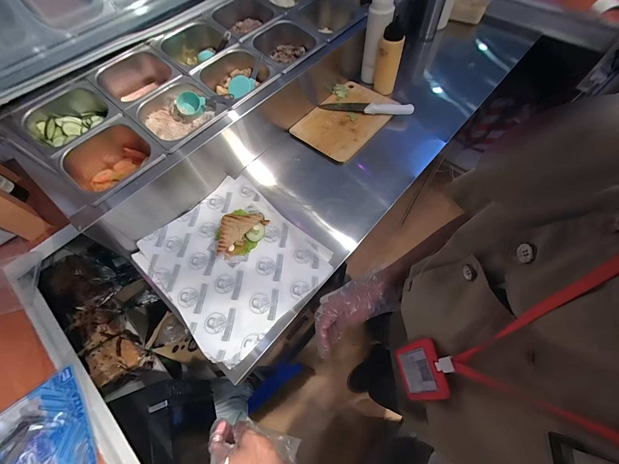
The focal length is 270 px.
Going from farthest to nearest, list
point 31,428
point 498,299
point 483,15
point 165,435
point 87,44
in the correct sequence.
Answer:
point 483,15, point 87,44, point 165,435, point 31,428, point 498,299

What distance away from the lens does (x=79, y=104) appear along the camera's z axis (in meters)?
0.631

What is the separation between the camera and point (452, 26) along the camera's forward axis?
1020 millimetres

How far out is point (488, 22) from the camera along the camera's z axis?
104.2 centimetres

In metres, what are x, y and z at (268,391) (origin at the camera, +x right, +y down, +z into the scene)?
(-0.171, 0.672, 1.118)

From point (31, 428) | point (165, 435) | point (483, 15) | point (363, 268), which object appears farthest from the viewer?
point (363, 268)

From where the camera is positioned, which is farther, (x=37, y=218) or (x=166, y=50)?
(x=166, y=50)

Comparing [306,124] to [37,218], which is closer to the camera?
[37,218]

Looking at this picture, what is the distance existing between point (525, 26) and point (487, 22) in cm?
21.4

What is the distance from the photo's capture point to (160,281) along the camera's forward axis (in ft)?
1.906

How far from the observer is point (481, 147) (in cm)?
162.3

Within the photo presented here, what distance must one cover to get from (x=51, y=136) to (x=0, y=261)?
0.951 feet

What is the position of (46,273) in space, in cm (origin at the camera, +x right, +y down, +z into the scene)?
(-89.1, 14.2, 90.1)

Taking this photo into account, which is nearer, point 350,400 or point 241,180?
point 241,180

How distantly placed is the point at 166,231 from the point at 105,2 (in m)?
0.595

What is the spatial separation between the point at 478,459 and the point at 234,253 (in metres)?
0.509

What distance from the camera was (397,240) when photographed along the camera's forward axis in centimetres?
158.5

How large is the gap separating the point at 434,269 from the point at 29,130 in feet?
2.767

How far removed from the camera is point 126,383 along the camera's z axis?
843mm

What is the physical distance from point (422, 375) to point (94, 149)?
0.791m

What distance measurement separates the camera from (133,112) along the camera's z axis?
603mm

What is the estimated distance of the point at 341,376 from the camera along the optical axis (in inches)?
47.91

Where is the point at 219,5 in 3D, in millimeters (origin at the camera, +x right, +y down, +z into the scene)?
(-273, -686, 804)
